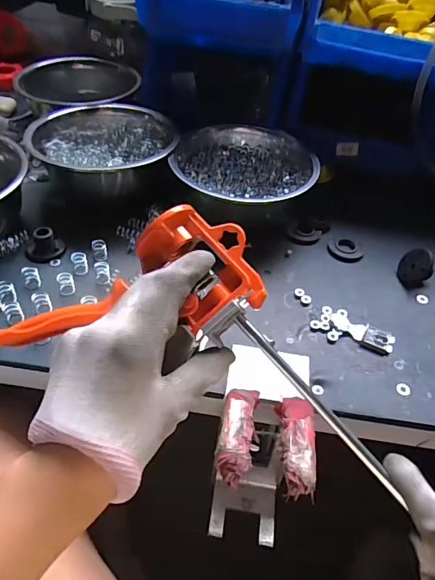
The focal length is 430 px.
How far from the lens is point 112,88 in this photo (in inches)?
27.72

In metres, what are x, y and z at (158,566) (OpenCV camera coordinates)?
(-0.096, 0.450, 0.705)

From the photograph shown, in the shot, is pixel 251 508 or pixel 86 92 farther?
pixel 86 92

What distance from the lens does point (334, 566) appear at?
2.618 ft

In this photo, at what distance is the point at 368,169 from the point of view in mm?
613

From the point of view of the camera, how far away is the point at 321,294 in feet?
1.616

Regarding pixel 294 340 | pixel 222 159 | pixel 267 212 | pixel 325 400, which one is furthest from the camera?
pixel 222 159

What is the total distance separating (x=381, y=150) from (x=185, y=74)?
0.325 meters

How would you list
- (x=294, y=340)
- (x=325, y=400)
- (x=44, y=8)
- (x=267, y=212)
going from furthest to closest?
1. (x=44, y=8)
2. (x=267, y=212)
3. (x=294, y=340)
4. (x=325, y=400)

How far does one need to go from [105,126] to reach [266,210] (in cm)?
24.2

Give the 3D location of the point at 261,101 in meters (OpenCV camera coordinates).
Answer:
(0.070, -0.304, 0.698)

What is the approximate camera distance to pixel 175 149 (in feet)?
1.744

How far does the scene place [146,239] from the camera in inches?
10.50

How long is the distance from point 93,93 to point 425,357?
62.7 cm

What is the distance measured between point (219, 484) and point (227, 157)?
1.374 feet

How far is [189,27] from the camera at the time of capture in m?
0.541

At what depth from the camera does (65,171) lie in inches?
20.82

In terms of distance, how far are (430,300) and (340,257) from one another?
0.113 metres

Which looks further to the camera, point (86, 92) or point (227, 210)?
point (86, 92)

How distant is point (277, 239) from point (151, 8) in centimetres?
31.7

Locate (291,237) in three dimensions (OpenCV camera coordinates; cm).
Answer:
(9.4, -6.6, 55.2)

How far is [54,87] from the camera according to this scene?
0.693 meters

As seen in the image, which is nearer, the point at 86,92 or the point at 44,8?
the point at 86,92
